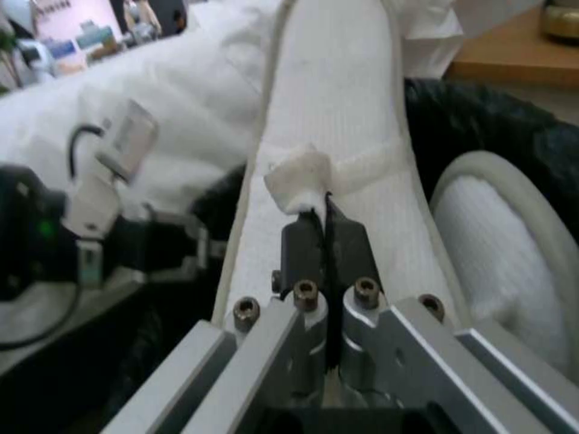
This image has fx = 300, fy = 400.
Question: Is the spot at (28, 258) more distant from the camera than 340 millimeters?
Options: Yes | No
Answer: No

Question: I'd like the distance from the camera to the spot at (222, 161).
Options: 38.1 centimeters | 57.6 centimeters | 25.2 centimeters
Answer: 38.1 centimeters

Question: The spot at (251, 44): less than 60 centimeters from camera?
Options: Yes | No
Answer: Yes

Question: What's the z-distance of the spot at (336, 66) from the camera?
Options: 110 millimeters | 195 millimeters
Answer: 195 millimeters

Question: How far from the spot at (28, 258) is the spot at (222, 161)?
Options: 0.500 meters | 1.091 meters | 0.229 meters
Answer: 0.229 meters

